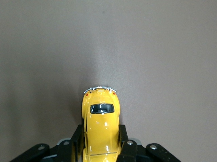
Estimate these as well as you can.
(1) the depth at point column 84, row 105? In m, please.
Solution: Roughly 0.14 m.
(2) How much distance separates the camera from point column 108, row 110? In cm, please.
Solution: Roughly 14 cm.
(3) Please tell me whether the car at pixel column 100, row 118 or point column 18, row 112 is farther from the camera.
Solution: Probably point column 18, row 112.
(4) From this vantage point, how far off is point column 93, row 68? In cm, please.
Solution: Maybe 16 cm.
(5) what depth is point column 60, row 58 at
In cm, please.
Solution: 16 cm, roughly.
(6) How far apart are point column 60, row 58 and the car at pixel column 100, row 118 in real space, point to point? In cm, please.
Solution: That's roughly 9 cm.
